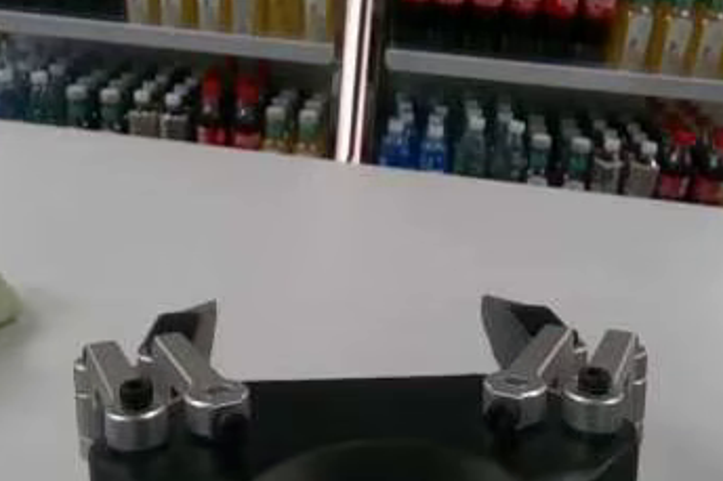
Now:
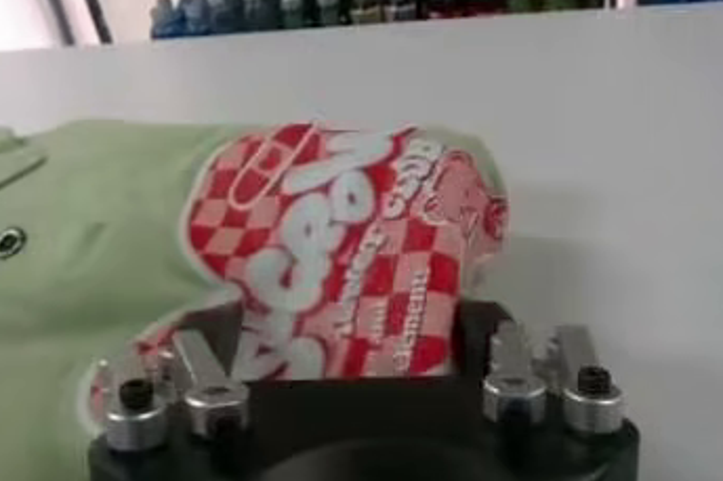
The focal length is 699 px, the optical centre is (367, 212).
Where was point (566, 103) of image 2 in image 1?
[115, 203]
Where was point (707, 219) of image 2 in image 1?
[128, 284]
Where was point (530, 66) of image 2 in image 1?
[117, 175]
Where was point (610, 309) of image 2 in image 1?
[19, 326]
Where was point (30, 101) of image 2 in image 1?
out of view
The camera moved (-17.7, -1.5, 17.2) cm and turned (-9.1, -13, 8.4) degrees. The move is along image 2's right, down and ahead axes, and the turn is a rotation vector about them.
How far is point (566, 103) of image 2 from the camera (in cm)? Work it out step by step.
Same point in image 1: (115, 203)
Lens distortion: small
Without the rotation = (115, 203) rotated by (9.1, 13, -8.4) degrees = (275, 118)
Disparity in x = 275 − 566 = -291 px
Pixels from centre = 275 − 367 = -92 px
Depth = (focal length × move right − pixels from centre × move ahead) ÷ disparity = (699 × (-17.7) − (-92) × 17.2) ÷ (-291) = (-12372.3 − (-1582.4)) ÷ (-291) = -10789.9 ÷ (-291) = 37.1 cm
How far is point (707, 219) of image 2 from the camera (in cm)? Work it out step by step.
Same point in image 1: (128, 284)
Lens distortion: small
Without the rotation = (128, 284) rotated by (9.1, 13, -8.4) degrees = (300, 193)
Disparity in x = 300 − 707 = -407 px
Pixels from centre = 300 − 367 = -67 px
Depth = (focal length × move right − pixels from centre × move ahead) ÷ disparity = (699 × (-17.7) − (-67) × 17.2) ÷ (-407) = (-12372.3 − (-1152.4)) ÷ (-407) = -11219.9 ÷ (-407) = 27.6 cm
